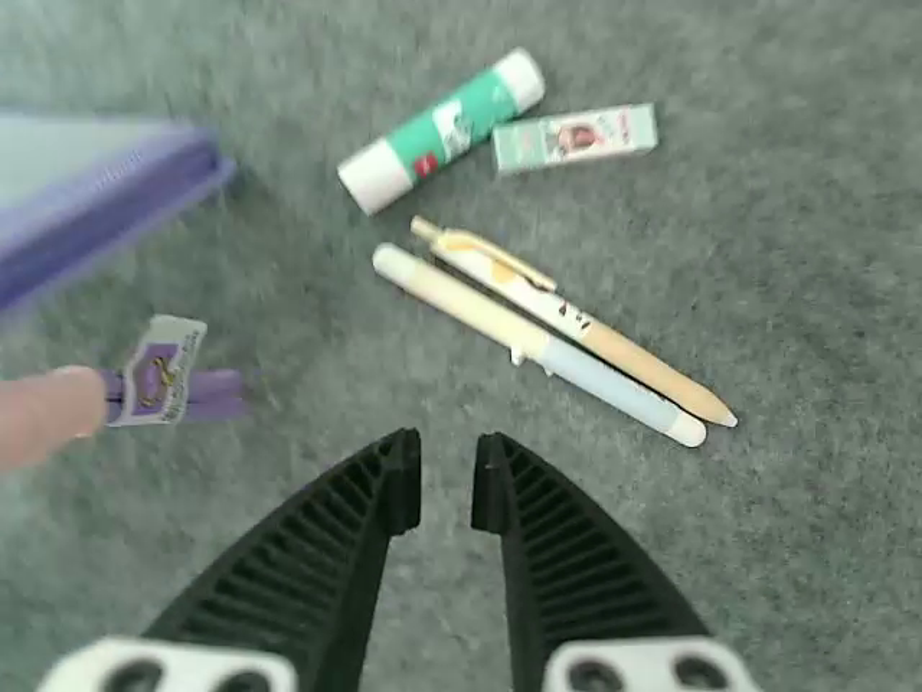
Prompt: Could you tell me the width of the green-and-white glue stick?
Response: roughly 21 millimetres

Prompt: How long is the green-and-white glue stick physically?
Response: roughly 86 millimetres

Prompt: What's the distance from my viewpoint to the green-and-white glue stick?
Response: roughly 242 millimetres

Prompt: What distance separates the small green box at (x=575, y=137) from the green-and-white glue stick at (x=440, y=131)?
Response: roughly 51 millimetres

